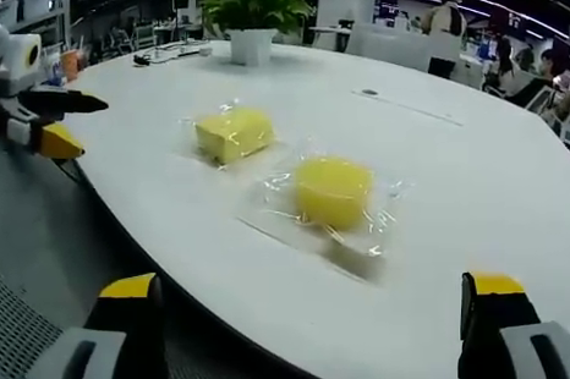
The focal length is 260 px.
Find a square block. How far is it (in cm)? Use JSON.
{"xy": [234, 133], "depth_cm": 31.1}
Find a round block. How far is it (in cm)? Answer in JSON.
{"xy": [333, 191], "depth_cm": 24.0}
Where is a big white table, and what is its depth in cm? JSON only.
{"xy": [494, 193], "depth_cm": 31.0}
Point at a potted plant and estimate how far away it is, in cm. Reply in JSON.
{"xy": [252, 16], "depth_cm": 69.9}
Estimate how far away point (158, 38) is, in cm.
441.2
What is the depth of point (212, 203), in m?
0.260
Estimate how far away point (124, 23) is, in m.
4.105
